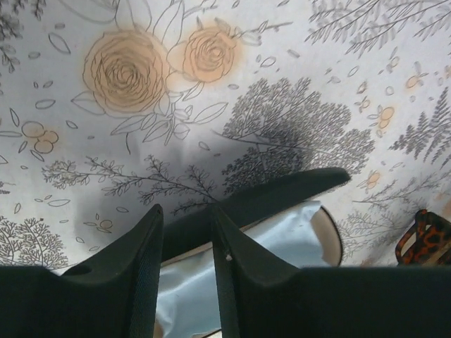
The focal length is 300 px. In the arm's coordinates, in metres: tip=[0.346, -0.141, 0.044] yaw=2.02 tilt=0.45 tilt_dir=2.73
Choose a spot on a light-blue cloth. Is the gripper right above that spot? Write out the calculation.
Light-blue cloth: at (273, 233)
Going straight down, the gripper lands at: (167, 171)
Gap right in the picture ≈ 0.061 m
Gap up in the picture ≈ -0.044 m
Picture right, in the arm's axes = (cos(yaw), sin(yaw)) = (cos(2.02), sin(2.02)) = (-0.434, 0.901)
Picture up, in the arm's axes = (-sin(yaw), cos(yaw)) = (-0.901, -0.434)
Move = gap right × picture right + gap up × picture up = 0.061 × (-0.434, 0.901) + (-0.044) × (-0.901, -0.434) = (0.013, 0.074) m
Goal = tip + move = (0.346, -0.141) + (0.013, 0.074) = (0.359, -0.067) m
Length of the move = √(0.013² + 0.074²) = 0.075 m
Lined up (within 0.02 m)? 0.075 ≥ 0.02, so no
